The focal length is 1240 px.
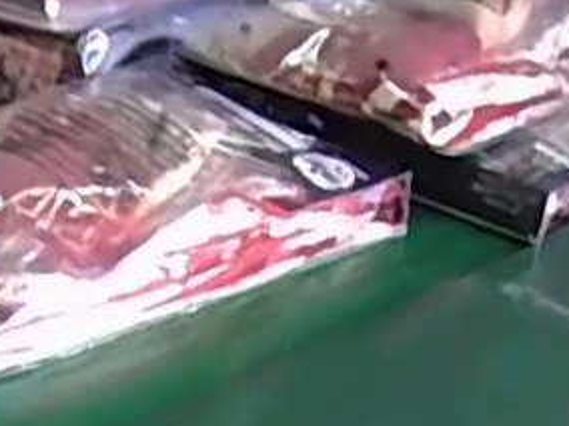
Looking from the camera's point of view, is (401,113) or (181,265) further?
(401,113)

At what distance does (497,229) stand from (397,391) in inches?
10.34

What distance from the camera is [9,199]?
0.846 metres

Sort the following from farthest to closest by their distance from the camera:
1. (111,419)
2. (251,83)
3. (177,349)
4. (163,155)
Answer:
1. (251,83)
2. (163,155)
3. (177,349)
4. (111,419)

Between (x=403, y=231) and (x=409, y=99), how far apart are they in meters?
0.117

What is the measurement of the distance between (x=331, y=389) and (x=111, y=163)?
0.242 metres

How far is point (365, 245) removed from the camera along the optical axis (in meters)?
0.965

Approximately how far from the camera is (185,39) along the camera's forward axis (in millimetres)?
1153

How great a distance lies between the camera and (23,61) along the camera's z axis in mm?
1143

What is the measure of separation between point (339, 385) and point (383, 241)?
0.208 m

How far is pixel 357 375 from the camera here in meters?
0.811

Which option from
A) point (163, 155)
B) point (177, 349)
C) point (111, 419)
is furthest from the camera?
point (163, 155)

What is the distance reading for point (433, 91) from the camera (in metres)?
0.984

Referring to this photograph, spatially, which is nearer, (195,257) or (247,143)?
(195,257)

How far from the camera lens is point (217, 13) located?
1.207m

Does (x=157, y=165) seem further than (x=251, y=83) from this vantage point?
No

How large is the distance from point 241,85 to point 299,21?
10.2 centimetres

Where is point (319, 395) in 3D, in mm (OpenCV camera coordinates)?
(22, 117, 793)

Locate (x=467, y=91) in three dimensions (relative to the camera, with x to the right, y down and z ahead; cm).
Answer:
(14.4, -9.6, 99.3)

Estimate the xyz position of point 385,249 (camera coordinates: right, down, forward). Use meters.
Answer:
(0.080, 0.029, 0.990)

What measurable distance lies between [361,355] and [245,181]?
0.173m

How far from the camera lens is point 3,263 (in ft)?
2.633

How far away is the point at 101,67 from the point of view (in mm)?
1137
